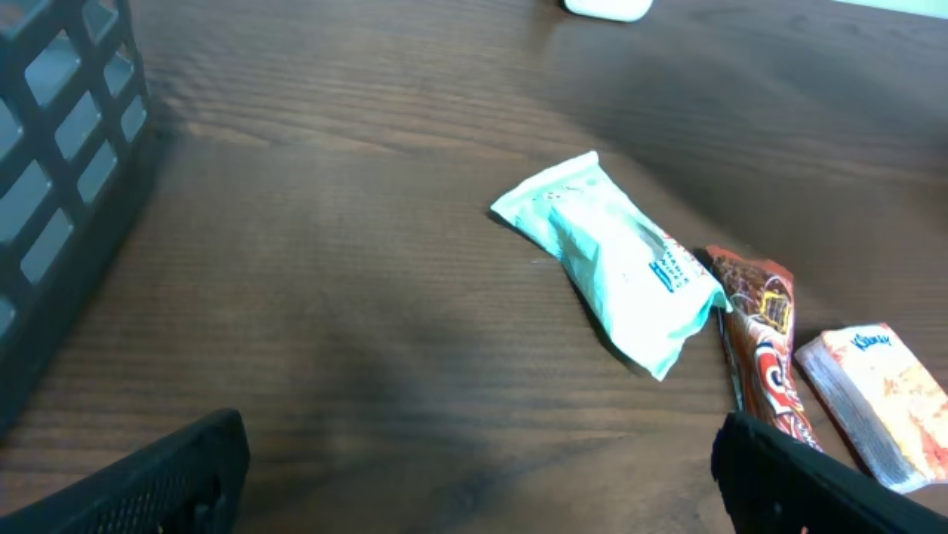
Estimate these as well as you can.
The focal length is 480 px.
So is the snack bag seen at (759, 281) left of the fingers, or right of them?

right

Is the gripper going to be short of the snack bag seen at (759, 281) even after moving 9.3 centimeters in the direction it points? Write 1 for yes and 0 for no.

1

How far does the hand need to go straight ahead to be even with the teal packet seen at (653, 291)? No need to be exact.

13 centimeters

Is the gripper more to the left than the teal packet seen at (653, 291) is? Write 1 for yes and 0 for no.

1

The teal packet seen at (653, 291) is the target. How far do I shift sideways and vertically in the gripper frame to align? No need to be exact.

right: 8 centimeters, then down: 4 centimeters

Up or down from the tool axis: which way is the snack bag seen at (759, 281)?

down

